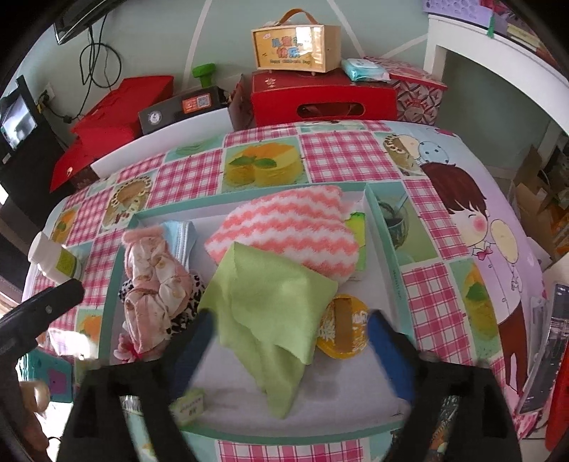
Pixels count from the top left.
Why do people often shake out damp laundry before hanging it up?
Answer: Shaking it out loosens creases, so it dries with fewer wrinkles.
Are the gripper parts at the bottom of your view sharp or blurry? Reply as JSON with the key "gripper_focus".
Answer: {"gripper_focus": "blurry"}
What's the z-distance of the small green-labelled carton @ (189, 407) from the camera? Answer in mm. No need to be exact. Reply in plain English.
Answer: The small green-labelled carton @ (189, 407) is at a depth of 123 mm.
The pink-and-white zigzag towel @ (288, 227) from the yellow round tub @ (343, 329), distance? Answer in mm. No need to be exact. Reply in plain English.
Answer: Straight-line distance, the pink-and-white zigzag towel @ (288, 227) to the yellow round tub @ (343, 329): 86 mm.
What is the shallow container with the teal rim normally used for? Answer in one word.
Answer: Storage
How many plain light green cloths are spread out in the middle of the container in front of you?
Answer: Just one
